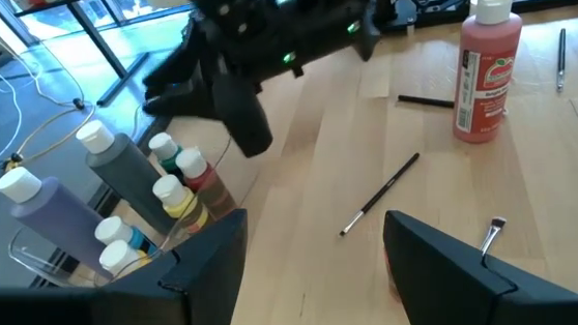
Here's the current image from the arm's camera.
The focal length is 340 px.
(1) Judge whether point <397, 246> lies more than 0.054 m away from the camera. Return a boolean.
Solution: True
(2) What's nearer the camera in this picture, point <443, 316> or point <108, 250>? Answer in a sentence.
Solution: Of point <443, 316> and point <108, 250>, nearest the camera position is point <443, 316>.
(3) how far point <437, 236> from point <108, 250>
No need to be exact. Answer in a sentence.
Solution: The segment joining point <437, 236> and point <108, 250> has a length of 0.29 m.
(4) between point <337, 81> and point <439, 124> which is further from camera
Answer in a sentence.
Solution: When point <337, 81> and point <439, 124> are compared by camera distance, the farther is point <337, 81>.
(5) Who is nearer to the camera, point <284, 82> or point <437, 236>? Answer in a sentence.
Solution: Of the two, point <284, 82> and point <437, 236>, the one nearest the camera is point <437, 236>.
